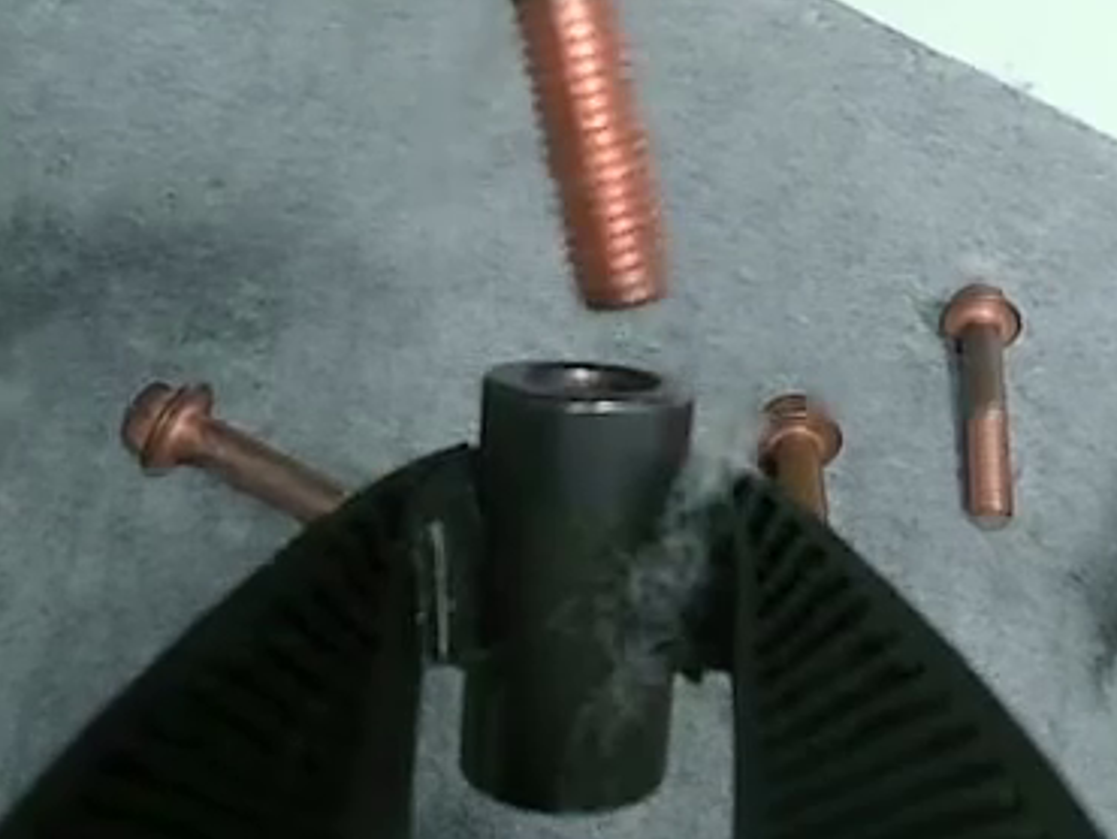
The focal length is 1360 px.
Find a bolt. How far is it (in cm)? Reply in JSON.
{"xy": [173, 430], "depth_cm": 26.0}
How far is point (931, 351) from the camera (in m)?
0.35
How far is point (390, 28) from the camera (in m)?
0.43
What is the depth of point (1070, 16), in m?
0.48
